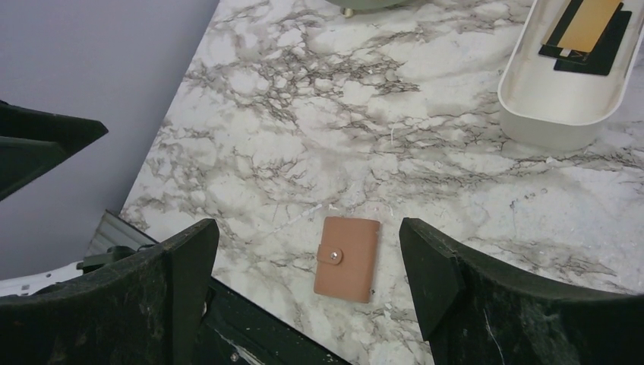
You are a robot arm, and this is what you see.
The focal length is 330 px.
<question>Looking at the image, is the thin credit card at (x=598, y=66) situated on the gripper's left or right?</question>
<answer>Relative to the gripper, the thin credit card at (x=598, y=66) is on the right.</answer>
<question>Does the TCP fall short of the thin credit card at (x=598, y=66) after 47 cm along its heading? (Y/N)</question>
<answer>N</answer>
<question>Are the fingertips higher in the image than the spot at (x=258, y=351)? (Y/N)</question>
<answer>Y.</answer>
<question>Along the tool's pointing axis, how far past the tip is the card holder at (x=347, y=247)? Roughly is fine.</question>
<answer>Along the tool axis, the card holder at (x=347, y=247) sits beyond the tool tip by 13 cm.</answer>
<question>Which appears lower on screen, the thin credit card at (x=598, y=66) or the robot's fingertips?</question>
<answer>The robot's fingertips are lower in the image.</answer>
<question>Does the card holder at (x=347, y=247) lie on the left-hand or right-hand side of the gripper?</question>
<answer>To line up with the card holder at (x=347, y=247), the gripper must shift right.</answer>
